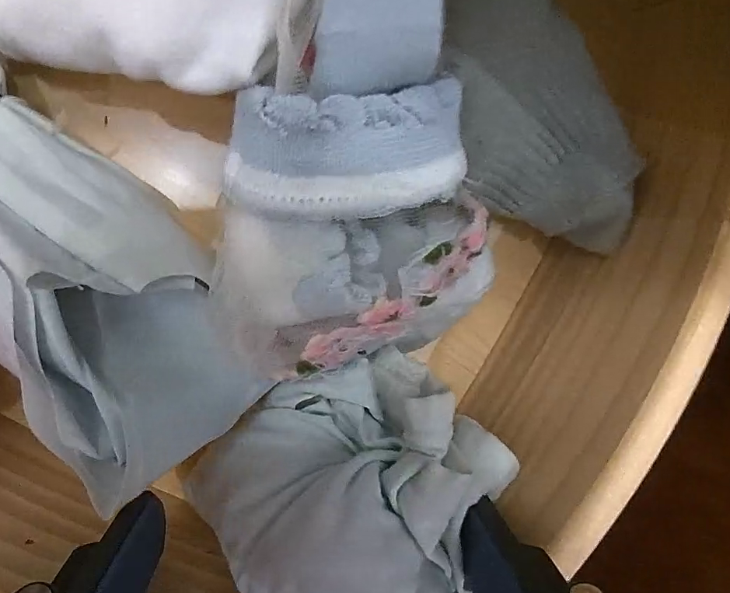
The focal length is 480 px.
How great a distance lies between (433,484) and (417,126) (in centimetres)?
7.1

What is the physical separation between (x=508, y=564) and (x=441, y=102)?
77 mm

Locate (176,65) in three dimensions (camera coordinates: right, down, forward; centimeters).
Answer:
(-3.4, -4.6, 7.9)

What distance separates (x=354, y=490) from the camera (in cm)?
9.2

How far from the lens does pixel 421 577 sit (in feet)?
0.262

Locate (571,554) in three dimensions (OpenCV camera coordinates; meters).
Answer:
(0.047, 0.053, 0.085)

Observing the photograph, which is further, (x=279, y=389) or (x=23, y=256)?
(x=279, y=389)

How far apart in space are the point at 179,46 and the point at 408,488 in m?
0.100

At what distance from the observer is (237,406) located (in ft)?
0.346

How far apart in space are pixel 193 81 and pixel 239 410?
7.4 cm

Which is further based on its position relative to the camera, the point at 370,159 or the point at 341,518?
the point at 341,518

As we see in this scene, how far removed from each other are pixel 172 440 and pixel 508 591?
7.9 cm

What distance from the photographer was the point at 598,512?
8.6cm

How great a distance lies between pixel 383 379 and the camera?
0.115 meters

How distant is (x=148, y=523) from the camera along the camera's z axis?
0.083 meters

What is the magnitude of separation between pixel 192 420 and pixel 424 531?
0.057 metres

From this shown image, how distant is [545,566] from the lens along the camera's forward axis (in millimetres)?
73

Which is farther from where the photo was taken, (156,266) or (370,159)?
(156,266)

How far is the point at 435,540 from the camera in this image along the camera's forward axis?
8.5cm

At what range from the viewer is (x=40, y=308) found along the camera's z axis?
0.257 ft

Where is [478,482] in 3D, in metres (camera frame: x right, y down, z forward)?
(0.026, 0.041, 0.099)
